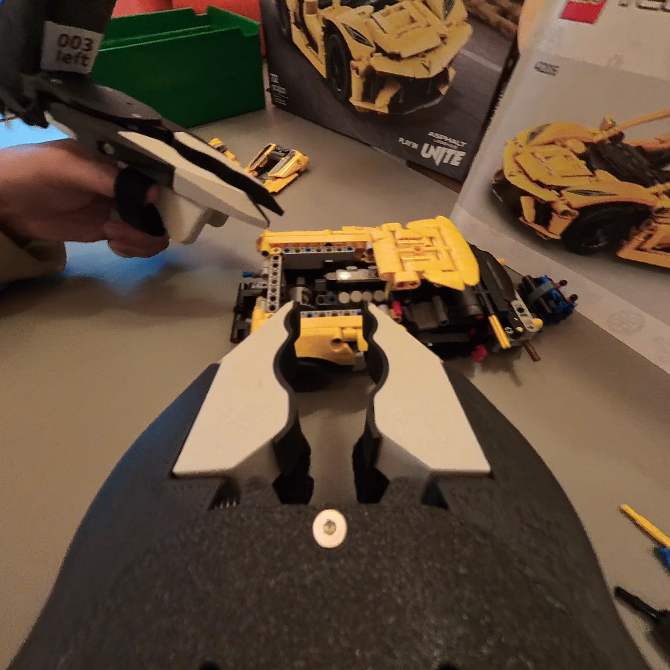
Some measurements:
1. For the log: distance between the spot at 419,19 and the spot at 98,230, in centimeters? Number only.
37.3
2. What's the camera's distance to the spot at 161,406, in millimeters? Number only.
197
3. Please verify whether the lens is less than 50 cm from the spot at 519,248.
yep
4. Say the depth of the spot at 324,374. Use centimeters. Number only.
19.5
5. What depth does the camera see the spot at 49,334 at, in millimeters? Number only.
233
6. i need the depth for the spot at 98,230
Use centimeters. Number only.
23.7
